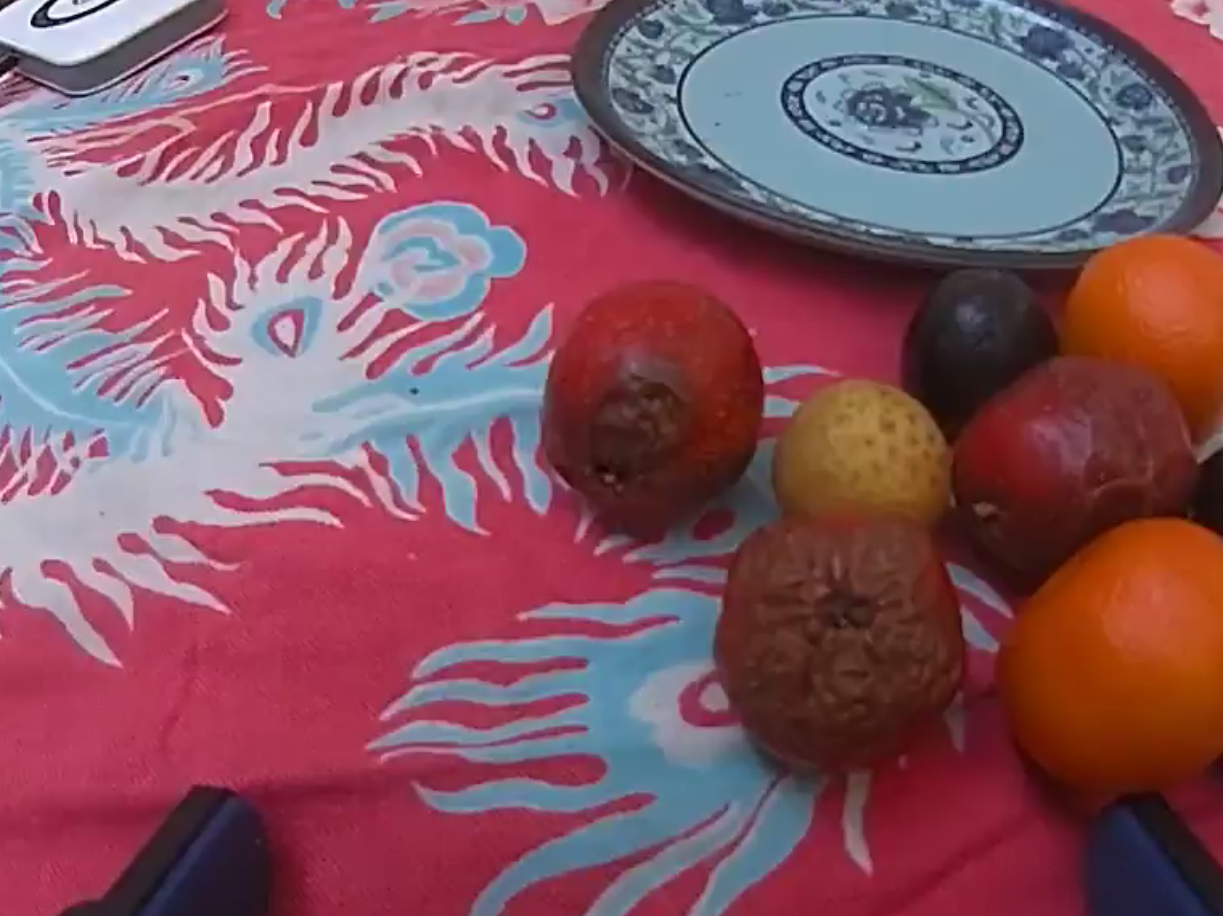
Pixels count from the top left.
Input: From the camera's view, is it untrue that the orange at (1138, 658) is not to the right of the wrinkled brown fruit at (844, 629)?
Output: yes
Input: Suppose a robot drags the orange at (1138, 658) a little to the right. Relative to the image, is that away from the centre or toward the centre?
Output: away from the centre
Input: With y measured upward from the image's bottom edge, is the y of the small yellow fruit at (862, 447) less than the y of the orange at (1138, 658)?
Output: no
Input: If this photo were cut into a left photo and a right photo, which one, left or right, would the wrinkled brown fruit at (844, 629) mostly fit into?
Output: right
